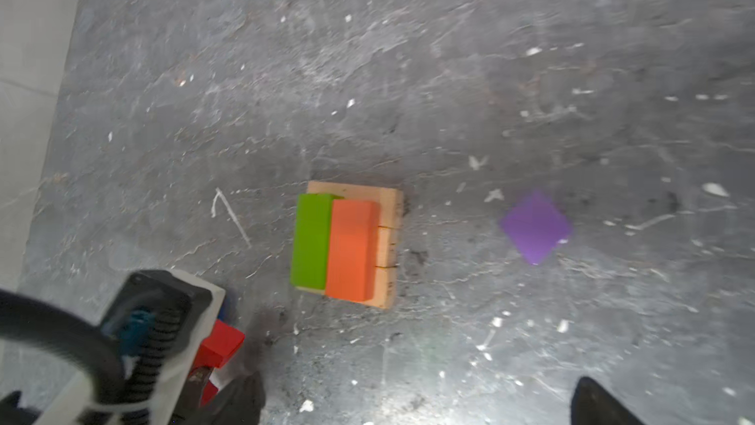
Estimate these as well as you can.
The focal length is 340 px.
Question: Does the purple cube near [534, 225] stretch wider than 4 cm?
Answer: no

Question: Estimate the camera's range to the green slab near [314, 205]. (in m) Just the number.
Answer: 0.231

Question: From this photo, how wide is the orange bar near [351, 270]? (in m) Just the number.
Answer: 0.032

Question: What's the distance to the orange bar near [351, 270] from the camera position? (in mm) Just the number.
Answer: 213

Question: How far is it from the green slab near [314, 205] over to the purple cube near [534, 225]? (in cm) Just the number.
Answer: 14.3

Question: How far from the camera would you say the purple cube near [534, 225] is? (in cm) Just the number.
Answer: 18.8

